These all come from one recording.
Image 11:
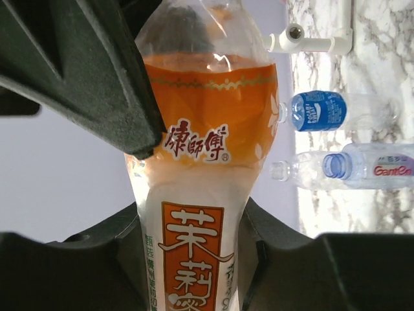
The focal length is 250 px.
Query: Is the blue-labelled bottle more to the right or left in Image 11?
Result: right
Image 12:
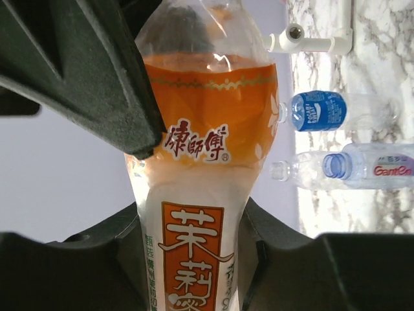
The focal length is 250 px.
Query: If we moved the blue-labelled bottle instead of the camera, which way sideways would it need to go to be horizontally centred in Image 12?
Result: left
